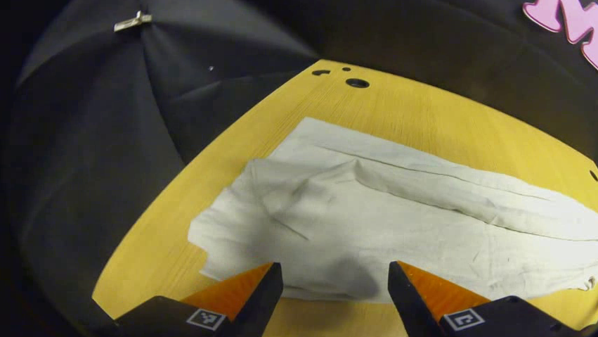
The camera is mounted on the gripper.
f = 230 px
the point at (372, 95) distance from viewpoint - 42.4 cm
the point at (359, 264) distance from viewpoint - 17.3 cm
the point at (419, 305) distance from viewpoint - 7.4 cm
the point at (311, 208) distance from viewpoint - 22.2 cm
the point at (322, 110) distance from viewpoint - 37.7 cm
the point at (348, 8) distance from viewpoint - 36.5 cm
